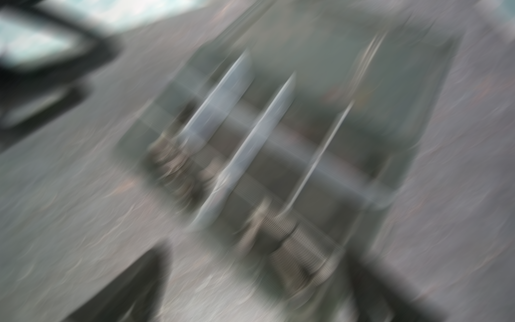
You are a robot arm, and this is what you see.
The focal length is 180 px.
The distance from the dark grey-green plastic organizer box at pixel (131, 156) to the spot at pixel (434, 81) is 16.3 in.
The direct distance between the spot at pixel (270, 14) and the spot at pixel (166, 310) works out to 17.6 in.
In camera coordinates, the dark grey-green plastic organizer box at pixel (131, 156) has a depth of 9.9 in.
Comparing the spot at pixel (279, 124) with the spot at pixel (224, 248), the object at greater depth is the spot at pixel (279, 124).
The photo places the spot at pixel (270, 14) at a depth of 12.9 in.
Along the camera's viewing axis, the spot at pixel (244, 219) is 8.9 in out.
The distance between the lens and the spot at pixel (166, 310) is 8.3 in.
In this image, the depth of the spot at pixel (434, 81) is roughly 9.1 in.
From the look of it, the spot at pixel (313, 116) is 9.7 in from the camera.
